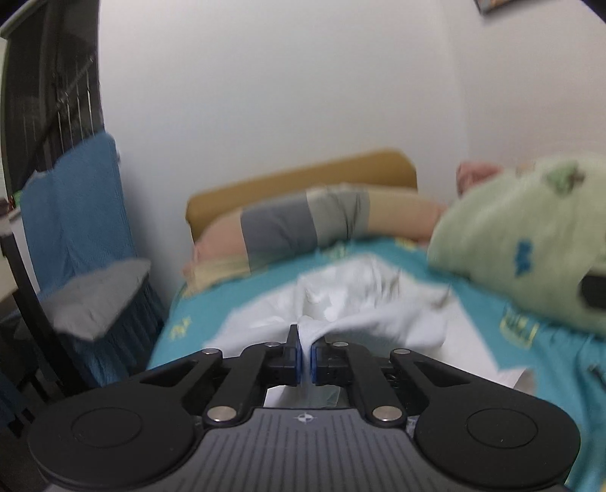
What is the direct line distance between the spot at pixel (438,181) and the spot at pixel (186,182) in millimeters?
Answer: approximately 1026 millimeters
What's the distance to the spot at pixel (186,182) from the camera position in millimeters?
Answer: approximately 971 millimeters
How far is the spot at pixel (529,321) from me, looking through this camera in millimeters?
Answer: approximately 297 millimeters
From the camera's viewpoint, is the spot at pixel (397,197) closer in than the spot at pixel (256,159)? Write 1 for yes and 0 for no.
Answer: 1
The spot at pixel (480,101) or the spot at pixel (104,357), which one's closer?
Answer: the spot at pixel (104,357)
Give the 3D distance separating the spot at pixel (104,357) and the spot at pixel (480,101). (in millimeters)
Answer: approximately 1581 millimeters
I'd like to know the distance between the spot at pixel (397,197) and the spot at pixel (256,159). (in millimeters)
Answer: approximately 557 millimeters
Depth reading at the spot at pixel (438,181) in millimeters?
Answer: approximately 1083 millimeters
